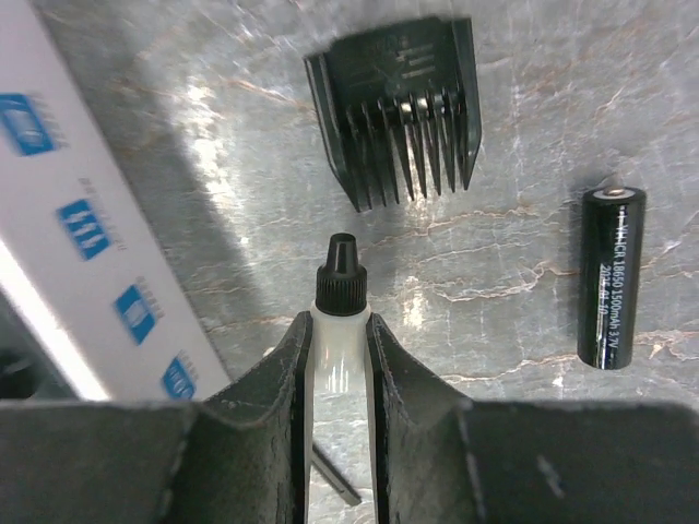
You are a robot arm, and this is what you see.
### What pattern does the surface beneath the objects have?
It has a grey marble-like pattern with pale and brownish veins.

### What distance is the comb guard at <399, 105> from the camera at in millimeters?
Approximately 127 mm

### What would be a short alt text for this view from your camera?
Gripper fingers around a small bottle

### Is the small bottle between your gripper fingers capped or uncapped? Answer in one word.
Capped

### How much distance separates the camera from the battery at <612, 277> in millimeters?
Approximately 142 mm

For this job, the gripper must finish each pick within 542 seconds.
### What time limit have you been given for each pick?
The time limit for each pick is 542 seconds.

